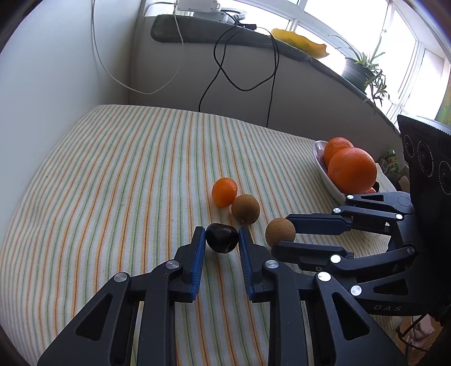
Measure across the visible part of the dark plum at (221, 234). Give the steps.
Physical size: about 2.2 cm
Endpoints: (218, 253), (224, 224)
Size in pixels = sqrt((224 - 218)^2 + (253 - 224)^2) = 30 px
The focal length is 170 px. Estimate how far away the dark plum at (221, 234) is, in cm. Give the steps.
Depth = focal length * physical size / size in pixels = 170 * 2.2 / 30 = 12.5 cm
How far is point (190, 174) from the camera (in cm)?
17.9
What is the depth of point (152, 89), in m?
0.39
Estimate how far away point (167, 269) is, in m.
0.08
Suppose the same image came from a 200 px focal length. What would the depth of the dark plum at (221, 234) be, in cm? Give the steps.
Depth = focal length * physical size / size in pixels = 200 * 2.2 / 30 = 14.7 cm
